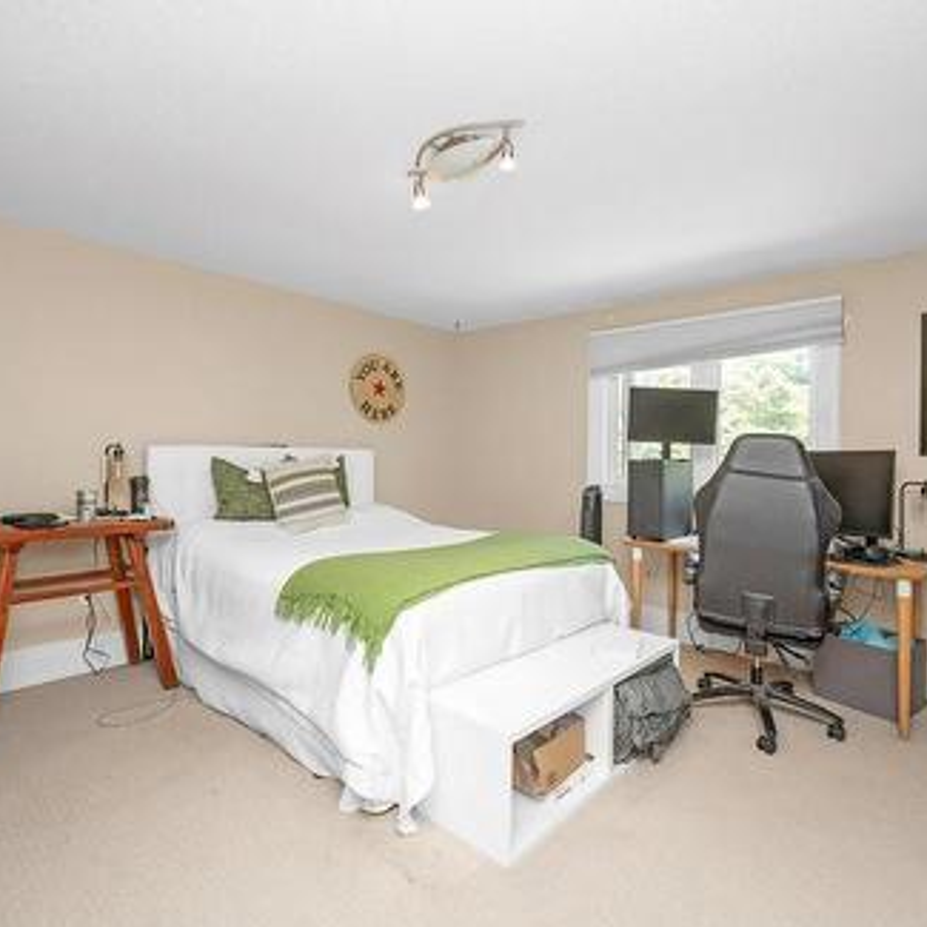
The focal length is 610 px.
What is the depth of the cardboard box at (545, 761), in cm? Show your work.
Opposite edges: (512, 781), (586, 734)
Physical size ≈ 28.9 cm
Size in the image = sqrt((586 - 512)^2 + (781 - 734)^2) = 88 px
Distance from the camera = focal length * physical size / size in the image = 610 * 28.9 / 88 = 200.3 cm
